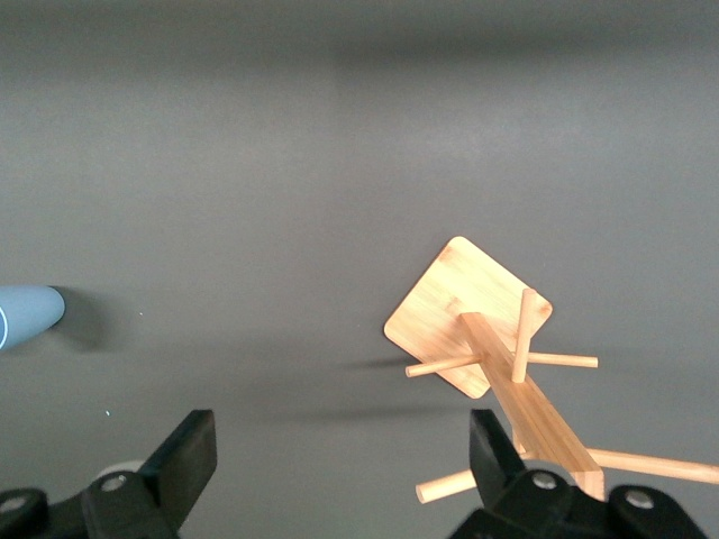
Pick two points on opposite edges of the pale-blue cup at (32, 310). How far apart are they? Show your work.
Actual size ≈ 6.8 cm
Endpoints: (32, 285), (32, 337)
Size in the image = 337 − 285 = 52 px
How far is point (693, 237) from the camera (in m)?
0.535
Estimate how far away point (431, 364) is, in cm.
41.8
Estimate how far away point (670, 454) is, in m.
0.578
